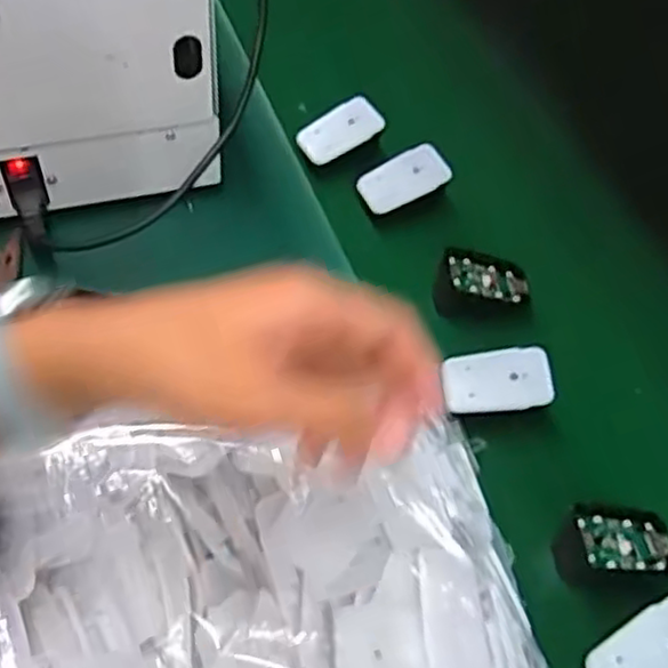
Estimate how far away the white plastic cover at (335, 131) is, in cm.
65.5
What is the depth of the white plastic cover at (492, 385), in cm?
51.7
